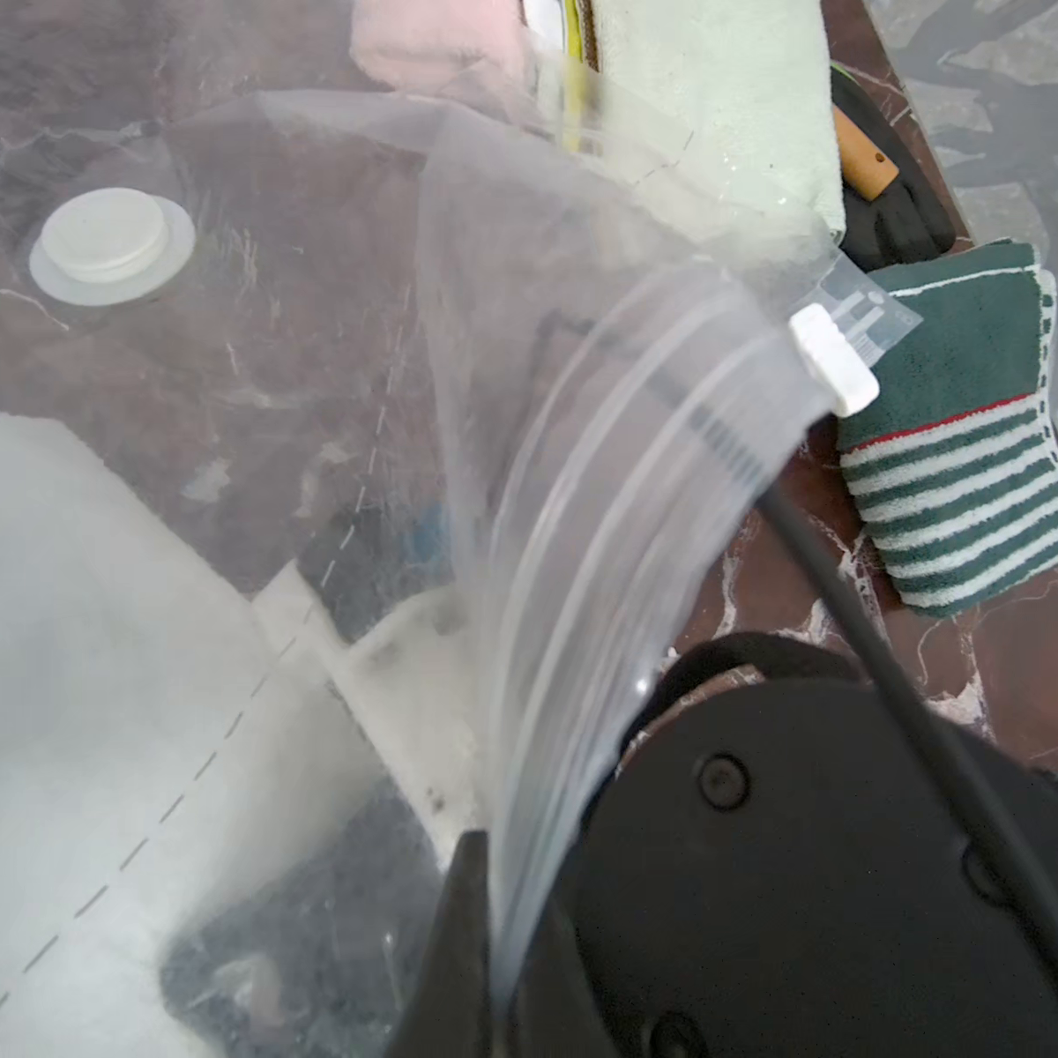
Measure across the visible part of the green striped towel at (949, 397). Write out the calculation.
Physical size ≈ 18.4 cm
Opposite edges: (936, 260), (969, 606)
Size in the image = √((969 − 936)² + (606 − 260)²) = 348 px
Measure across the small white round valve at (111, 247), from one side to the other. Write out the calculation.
Physical size ≈ 4.8 cm
Opposite edges: (111, 187), (111, 304)
Size in the image = 304 − 187 = 117 px
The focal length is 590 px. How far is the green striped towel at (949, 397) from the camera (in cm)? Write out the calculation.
Depth = focal length × physical size ÷ size in the image = 590 × 18.4 ÷ 348 = 31.2 cm
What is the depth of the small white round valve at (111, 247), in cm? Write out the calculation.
Depth = focal length × physical size ÷ size in the image = 590 × 4.8 ÷ 117 = 24.2 cm
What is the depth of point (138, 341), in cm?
24.3
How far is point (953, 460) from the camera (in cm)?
33.6
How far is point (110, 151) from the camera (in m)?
0.25
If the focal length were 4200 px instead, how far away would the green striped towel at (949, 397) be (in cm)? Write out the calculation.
Depth = focal length × physical size ÷ size in the image = 4200 × 18.4 ÷ 348 = 222.1 cm
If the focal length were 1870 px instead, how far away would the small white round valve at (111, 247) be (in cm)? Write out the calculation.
Depth = focal length × physical size ÷ size in the image = 1870 × 4.8 ÷ 117 = 76.7 cm
